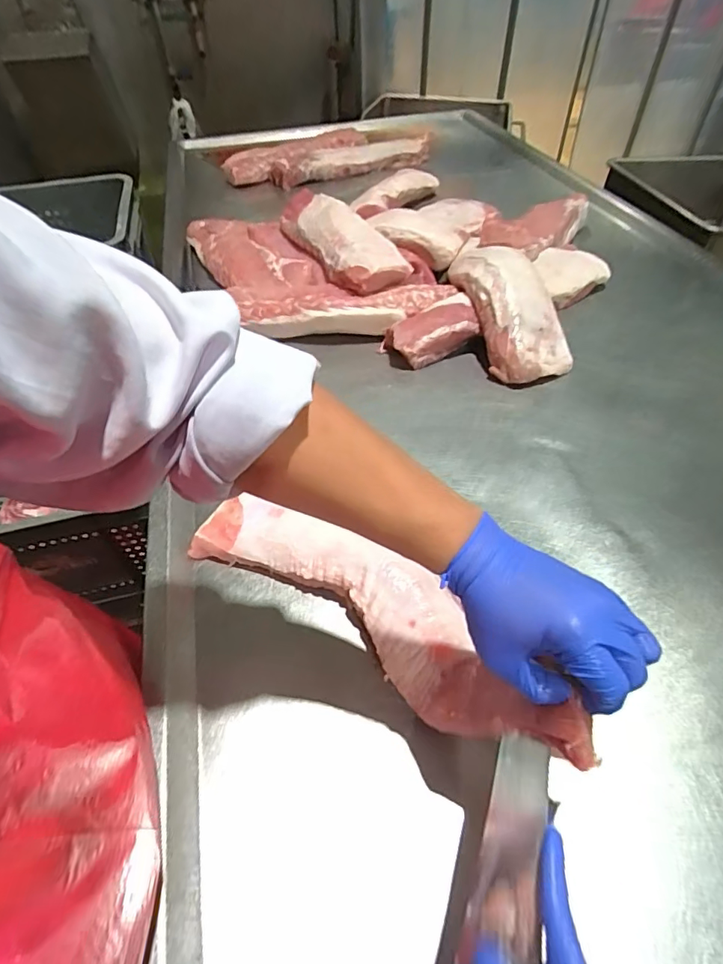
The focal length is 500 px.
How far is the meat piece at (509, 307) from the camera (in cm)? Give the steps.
Edges: (481, 247), (538, 380)
Actual size ≈ 26.3 cm
Size in pixels = √((538 − 481)² + (380 − 247)²) = 145 px
Depth = focal length × actual size / size in pixels = 500 × 26.3 / 145 = 90.7 cm
